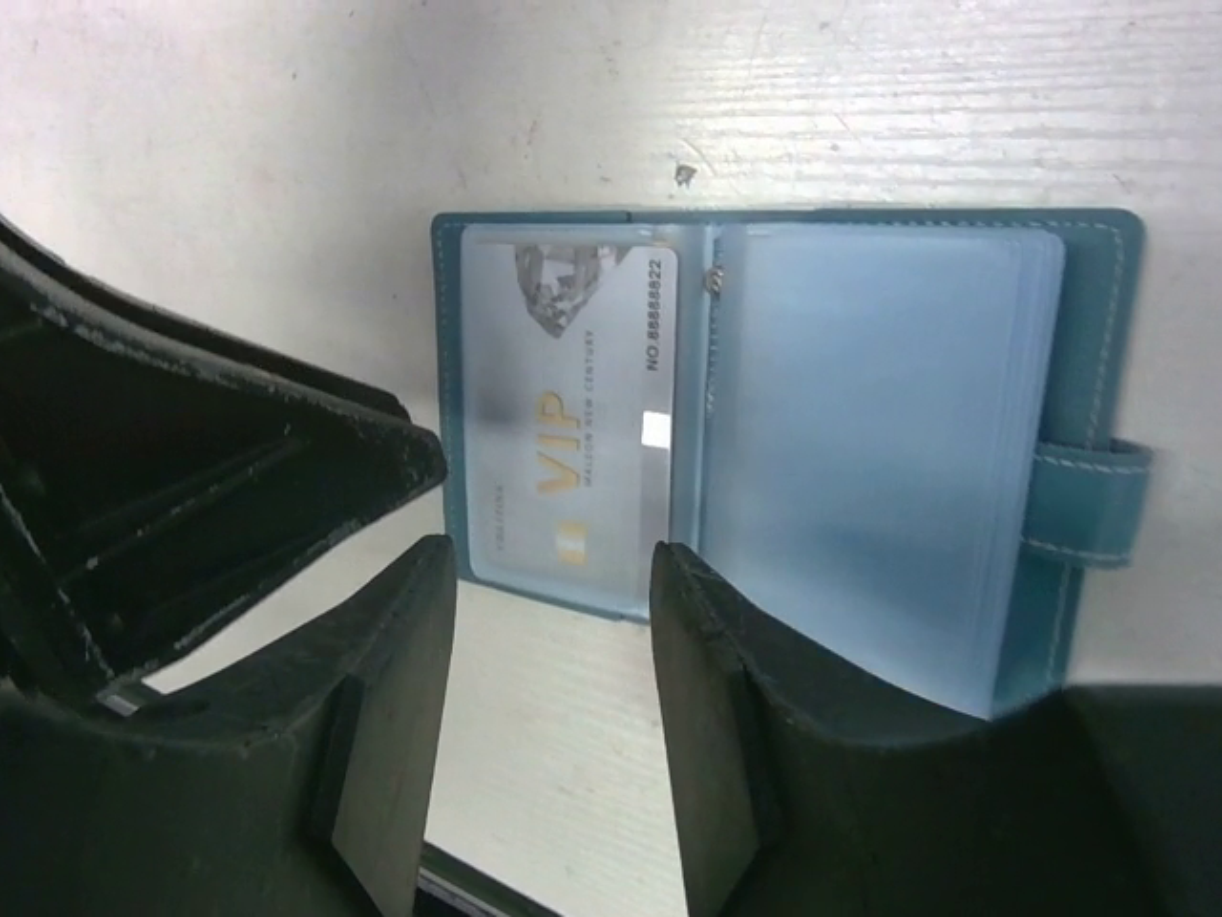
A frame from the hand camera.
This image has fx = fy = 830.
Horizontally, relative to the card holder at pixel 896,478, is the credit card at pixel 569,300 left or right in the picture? left
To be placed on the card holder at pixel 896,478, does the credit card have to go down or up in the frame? down
